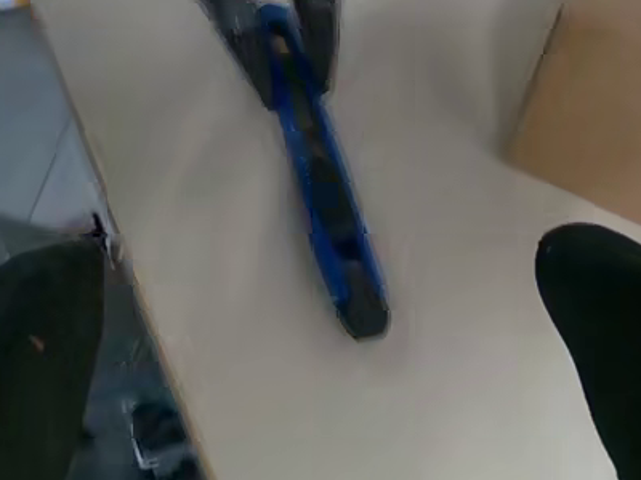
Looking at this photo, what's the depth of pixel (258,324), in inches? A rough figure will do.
The camera is 7 in from pixel (258,324).
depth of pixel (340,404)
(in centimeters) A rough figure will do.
That's 17 cm.
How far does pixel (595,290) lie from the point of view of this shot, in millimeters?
I'd say 86 mm.
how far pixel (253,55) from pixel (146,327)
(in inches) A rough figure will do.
Straight line: 3 in.
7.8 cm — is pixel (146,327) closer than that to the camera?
No.
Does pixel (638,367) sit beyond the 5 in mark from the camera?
No.
